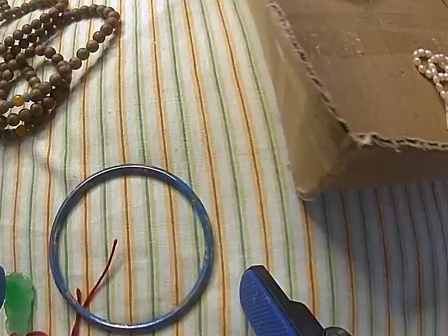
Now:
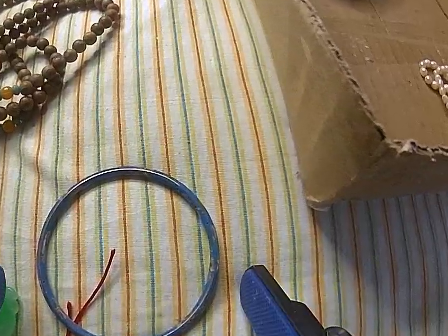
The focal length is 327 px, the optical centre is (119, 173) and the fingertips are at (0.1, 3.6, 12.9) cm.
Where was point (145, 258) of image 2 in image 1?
[145, 247]
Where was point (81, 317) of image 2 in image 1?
[89, 302]
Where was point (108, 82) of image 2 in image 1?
[110, 87]
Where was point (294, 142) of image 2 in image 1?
[284, 136]
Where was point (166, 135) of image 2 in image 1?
[164, 133]
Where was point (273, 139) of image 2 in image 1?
[265, 133]
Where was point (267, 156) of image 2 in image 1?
[258, 150]
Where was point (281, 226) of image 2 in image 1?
[273, 215]
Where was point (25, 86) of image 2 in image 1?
[34, 94]
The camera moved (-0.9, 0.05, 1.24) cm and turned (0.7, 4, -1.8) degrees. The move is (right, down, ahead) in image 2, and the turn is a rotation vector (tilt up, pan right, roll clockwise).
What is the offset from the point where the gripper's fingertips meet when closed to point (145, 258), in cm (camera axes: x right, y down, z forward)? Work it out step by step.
Match in image 1: (145, 247)
Lens distortion: small
With the camera's turn undone = (145, 247) rotated by (-0.7, -4, 1.8) degrees = (120, 251)
Disparity in x = 120 - 145 = -25 px
Pixels from centre = 120 - 119 = 1 px
Depth = (focal length * move right - pixels from centre * move ahead) / disparity = (327 * (-0.9) - 1 * 1.24) / (-25) = (-294.3 - 1.24) / (-25) = -295.54 / (-25) = 11.8 cm
Right of the camera = (x - centre x) * depth / focal length = (145 - 119) * 11.8 / 327 = 0.9 cm
Down from the camera = (y - centre y) * depth / focal length = (258 - 173) * 11.8 / 327 = 3.1 cm
From the fingertips = (right, down, depth) - fingertips = (0.9, 3.1, 11.8) - (0.1, 3.6, 12.9) = (0.8, -0.5, -1.1) cm
Would closing now pinch that exact spot? yes
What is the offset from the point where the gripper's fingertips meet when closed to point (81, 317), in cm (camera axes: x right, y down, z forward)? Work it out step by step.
Match in image 1: (89, 302)
Lens distortion: large, but it mostly cancels out here
With the camera's turn undone = (89, 302) rotated by (-0.7, -4, 1.8) degrees = (61, 306)
Disparity in x = 61 - 81 = -20 px
Pixels from centre = 61 - 119 = -58 px
Depth = (focal length * move right - pixels from centre * move ahead) / disparity = (327 * (-0.9) - (-58) * 1.24) / (-20) = (-294.3 - (-71.92)) / (-20) = -222.38 / (-20) = 11.1 cm
Right of the camera ~ -1.4 cm
Down from the camera ~ 5.3 cm
From the fingertips = (right, down, depth) - fingertips = (-1.4, 5.3, 11.1) - (0.1, 3.6, 12.9) = (-1.5, 1.7, -1.8) cm
Would closing now pinch that exact spot? maybe
